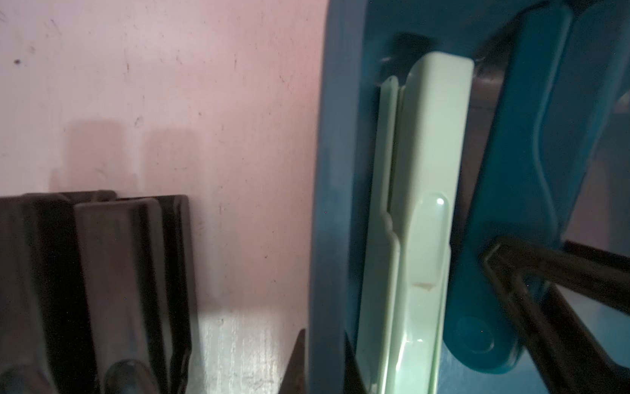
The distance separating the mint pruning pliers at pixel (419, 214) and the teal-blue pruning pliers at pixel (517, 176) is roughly five centimetres.
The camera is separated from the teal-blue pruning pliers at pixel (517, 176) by eleven centimetres.
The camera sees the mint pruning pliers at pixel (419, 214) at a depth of ten centimetres.
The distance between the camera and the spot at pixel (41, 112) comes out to ten centimetres.
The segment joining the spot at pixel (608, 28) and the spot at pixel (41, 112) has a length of twenty-one centimetres.
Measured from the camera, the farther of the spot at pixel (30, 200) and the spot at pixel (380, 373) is the spot at pixel (380, 373).
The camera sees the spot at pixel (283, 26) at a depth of twelve centimetres.
